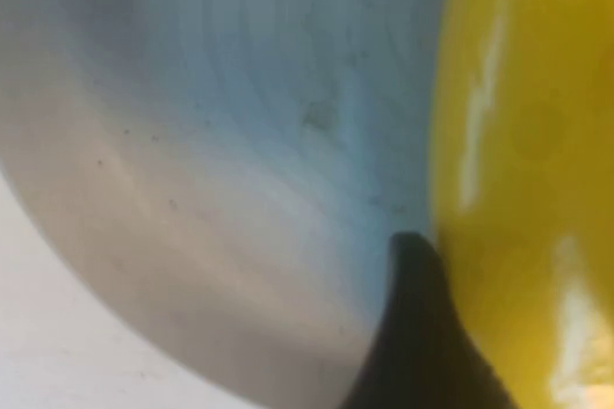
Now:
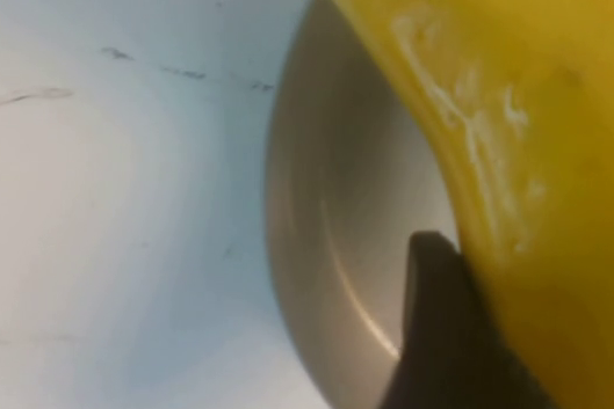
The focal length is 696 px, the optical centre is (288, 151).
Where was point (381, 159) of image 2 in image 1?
[133, 5]
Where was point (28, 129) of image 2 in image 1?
out of view
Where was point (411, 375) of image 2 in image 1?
on the gripper
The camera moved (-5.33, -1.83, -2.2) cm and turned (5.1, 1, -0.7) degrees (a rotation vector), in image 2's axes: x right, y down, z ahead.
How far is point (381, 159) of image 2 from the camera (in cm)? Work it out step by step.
Match in image 1: (133, 5)
Lens distortion: small
Without the rotation = (133, 5) rotated by (-5.1, -1, 0.7) degrees = (124, 66)
Shift in x = 124 − 381 = -257 px
Pixels from centre = 124 − 288 = -164 px
Depth = (focal length × move right − pixels from centre × move ahead) ÷ shift = (696 × (-5.33) − (-164) × (-2.2)) ÷ (-257) = (-3709.68 − 360.8) ÷ (-257) = -4070.48 ÷ (-257) = 15.8 cm
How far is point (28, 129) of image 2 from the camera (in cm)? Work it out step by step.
Match in image 1: out of view, so can't triangulate
Depth by eye ≈ 16.7 cm
